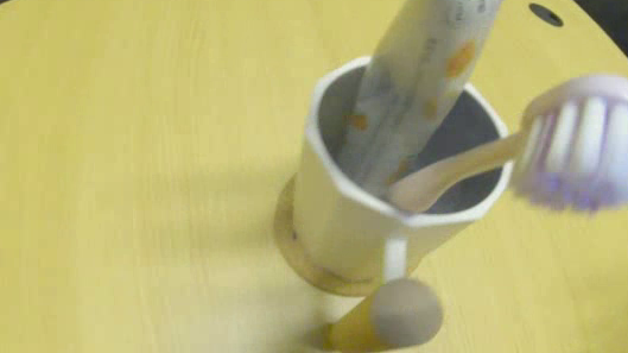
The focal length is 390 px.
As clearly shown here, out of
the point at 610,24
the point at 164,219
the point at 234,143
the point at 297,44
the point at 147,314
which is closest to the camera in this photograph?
the point at 147,314

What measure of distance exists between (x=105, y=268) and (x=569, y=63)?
0.59 meters

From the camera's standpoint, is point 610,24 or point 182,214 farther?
point 610,24

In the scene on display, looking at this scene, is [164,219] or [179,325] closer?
[179,325]

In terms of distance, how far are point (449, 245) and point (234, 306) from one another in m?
0.16

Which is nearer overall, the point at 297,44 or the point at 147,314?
the point at 147,314

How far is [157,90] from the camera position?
0.32m

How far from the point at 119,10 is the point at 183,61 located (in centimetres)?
16.4

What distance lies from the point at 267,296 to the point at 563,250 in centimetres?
25.4

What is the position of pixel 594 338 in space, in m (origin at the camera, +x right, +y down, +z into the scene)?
(0.240, 0.148, 0.231)

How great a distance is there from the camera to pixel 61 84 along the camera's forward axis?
315 millimetres

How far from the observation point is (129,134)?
289mm

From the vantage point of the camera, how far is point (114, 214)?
0.25 m

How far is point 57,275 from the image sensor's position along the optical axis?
224mm

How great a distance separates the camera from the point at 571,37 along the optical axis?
1.535 feet

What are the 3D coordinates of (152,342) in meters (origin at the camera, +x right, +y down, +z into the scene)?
(-0.109, 0.119, 0.210)

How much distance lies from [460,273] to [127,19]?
1.489 ft

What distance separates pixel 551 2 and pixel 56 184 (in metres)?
0.77

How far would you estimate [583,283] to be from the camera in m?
0.26

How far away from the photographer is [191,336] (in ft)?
0.71

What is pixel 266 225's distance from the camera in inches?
10.36

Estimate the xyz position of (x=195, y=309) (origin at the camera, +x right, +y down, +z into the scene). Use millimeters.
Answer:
(-80, 96, 227)

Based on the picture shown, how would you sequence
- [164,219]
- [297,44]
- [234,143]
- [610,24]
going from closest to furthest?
[164,219] → [234,143] → [297,44] → [610,24]
